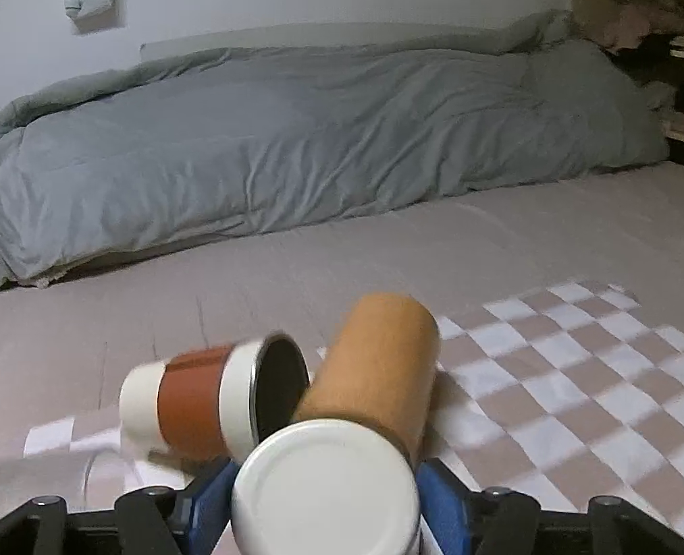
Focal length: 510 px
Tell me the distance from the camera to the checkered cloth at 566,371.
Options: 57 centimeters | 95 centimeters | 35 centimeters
35 centimeters
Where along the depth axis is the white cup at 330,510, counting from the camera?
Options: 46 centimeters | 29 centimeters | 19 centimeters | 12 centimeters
12 centimeters
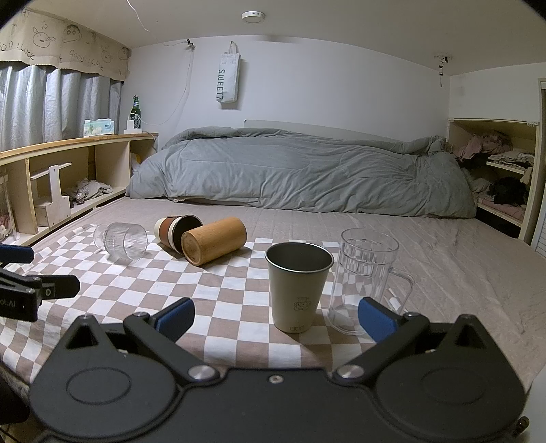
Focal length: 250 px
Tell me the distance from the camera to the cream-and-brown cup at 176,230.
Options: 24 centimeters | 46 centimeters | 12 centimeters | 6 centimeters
46 centimeters
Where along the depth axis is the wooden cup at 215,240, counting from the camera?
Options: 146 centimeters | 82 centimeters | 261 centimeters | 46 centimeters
46 centimeters
